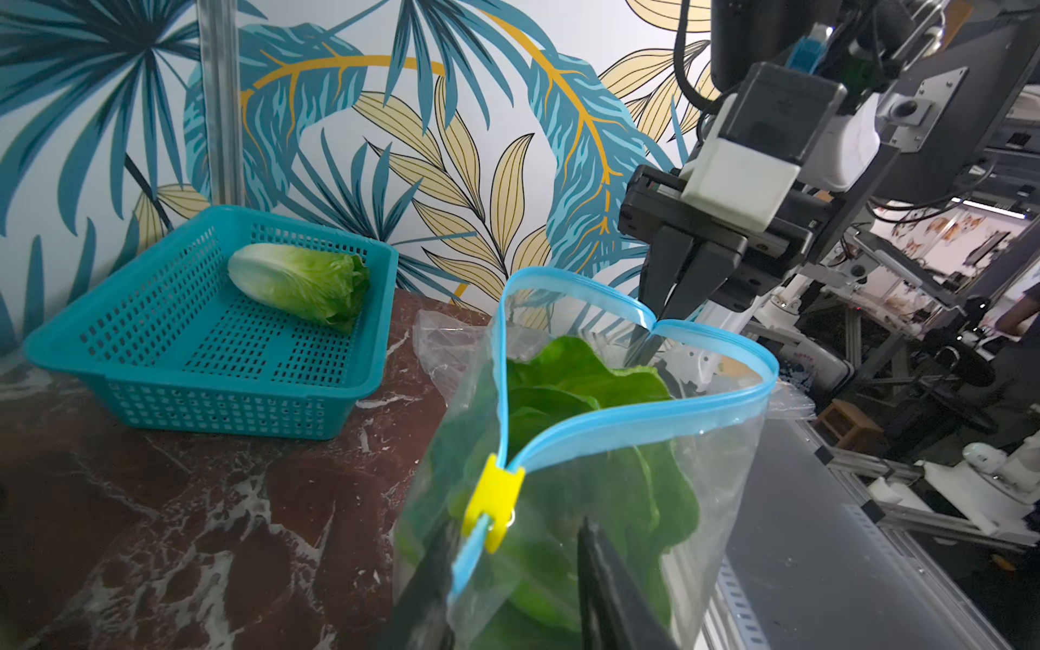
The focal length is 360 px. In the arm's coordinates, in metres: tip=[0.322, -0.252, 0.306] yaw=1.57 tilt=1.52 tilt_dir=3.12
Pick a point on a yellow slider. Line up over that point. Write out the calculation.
Yellow slider: at (493, 500)
Spot straight below the gripper: (519, 529)
Error right in the image ≈ -0.011 m
Error up in the image ≈ -0.005 m, ignoring height (the point only appears above the landing spot because of the viewpoint)
Image right, in the arm's axes = (cos(yaw), sin(yaw)) = (cos(1.57), sin(1.57)) = (0.001, 1.000)
Image up, in the arm's axes = (-sin(yaw), cos(yaw)) = (-1.000, 0.001)
Move = error right · image right + error up · image up = -0.011 · (0.001, 1.000) + (-0.005) · (-1.000, 0.001) = (0.005, -0.011) m
Goal = tip + move = (0.322, -0.252) + (0.005, -0.011) = (0.327, -0.263) m
Distance to move = √(0.005² + (-0.011)²) = 0.012 m
Lined up already (within 0.02 m)? 0.012 < 0.02, so yes
